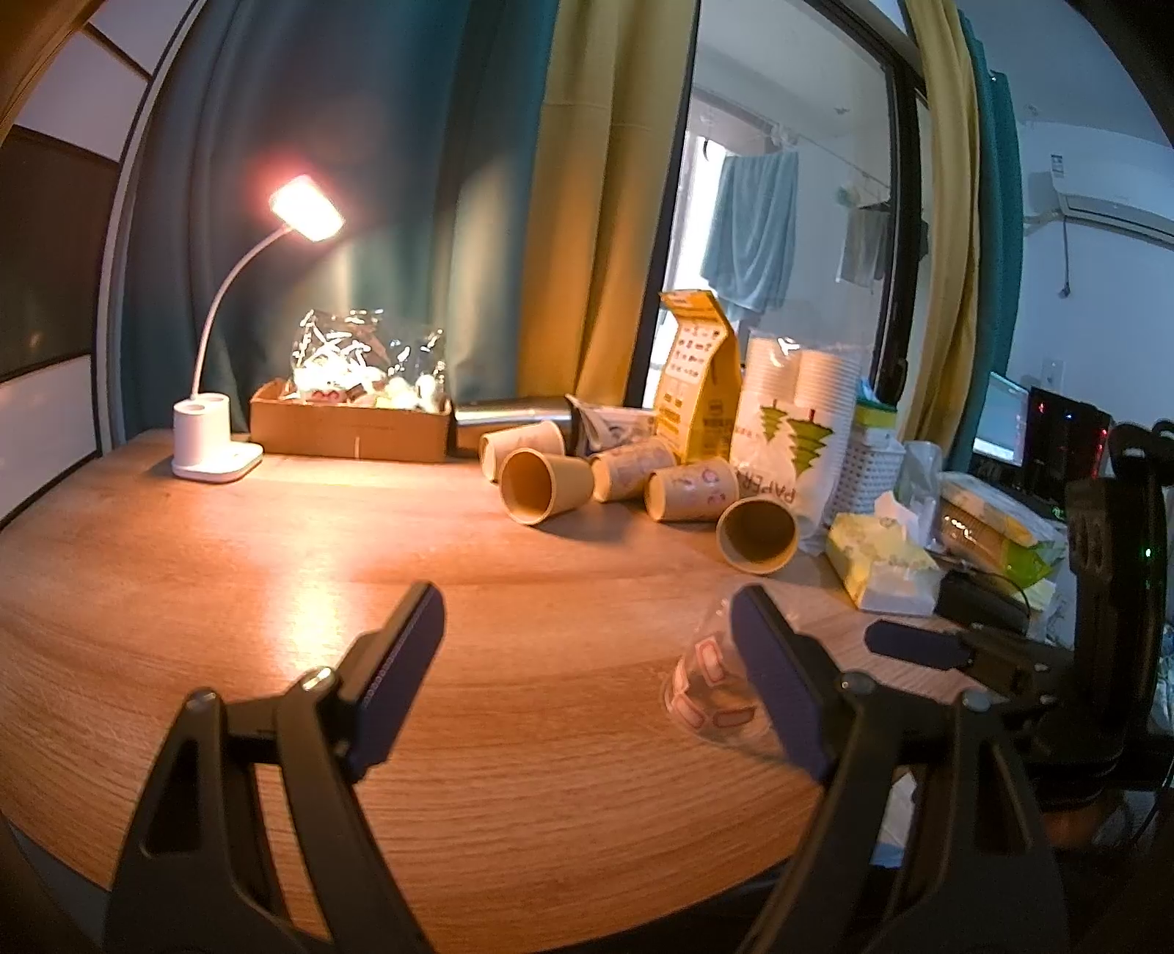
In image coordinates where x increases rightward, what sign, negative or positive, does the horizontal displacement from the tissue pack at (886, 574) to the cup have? negative
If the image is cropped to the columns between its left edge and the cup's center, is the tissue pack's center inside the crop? no
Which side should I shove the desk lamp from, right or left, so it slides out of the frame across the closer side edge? right
